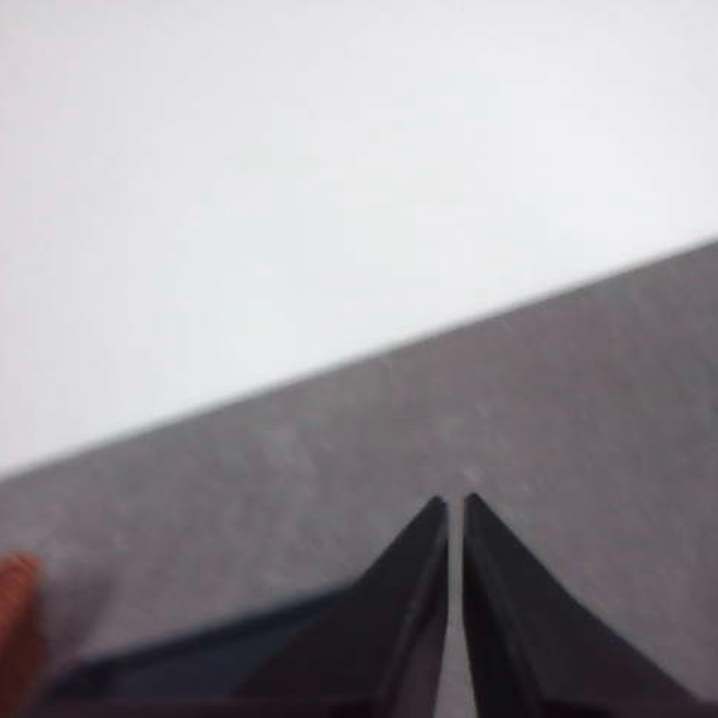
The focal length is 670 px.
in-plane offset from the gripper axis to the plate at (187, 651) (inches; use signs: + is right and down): [-6.9, 10.7]
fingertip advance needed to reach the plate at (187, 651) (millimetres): 243
